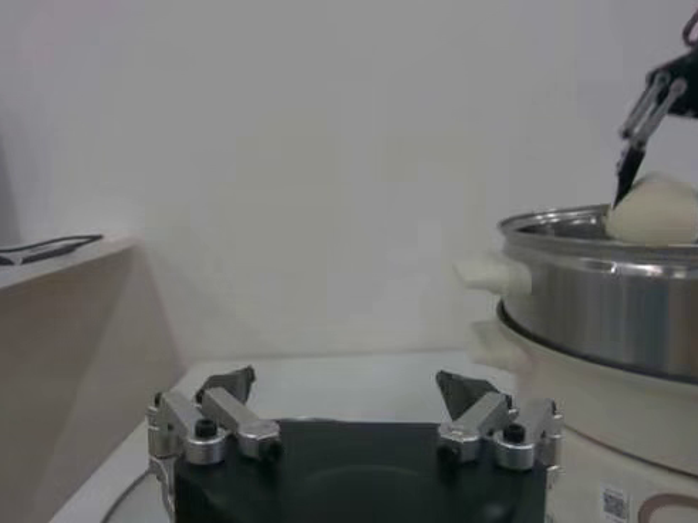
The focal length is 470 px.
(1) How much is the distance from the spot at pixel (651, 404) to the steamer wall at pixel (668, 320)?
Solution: That's roughly 50 mm.
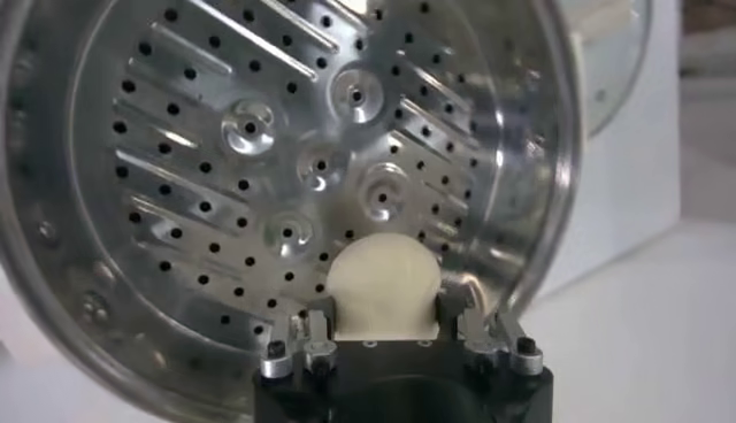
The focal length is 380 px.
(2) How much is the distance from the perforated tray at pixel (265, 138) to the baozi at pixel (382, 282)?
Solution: That's roughly 118 mm.
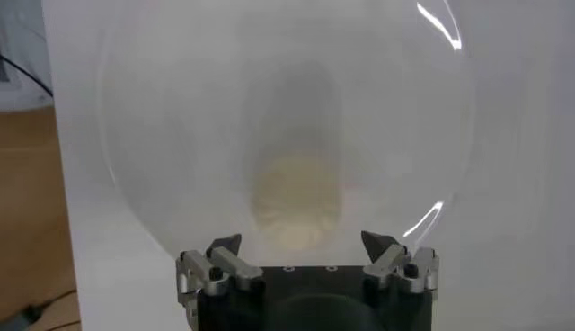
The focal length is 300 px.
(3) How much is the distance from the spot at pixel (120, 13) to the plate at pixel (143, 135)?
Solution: That's roughly 93 mm.
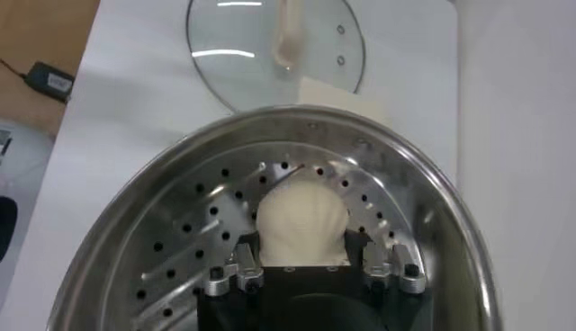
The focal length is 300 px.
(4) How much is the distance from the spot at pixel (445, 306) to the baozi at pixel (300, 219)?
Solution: That's roughly 151 mm.
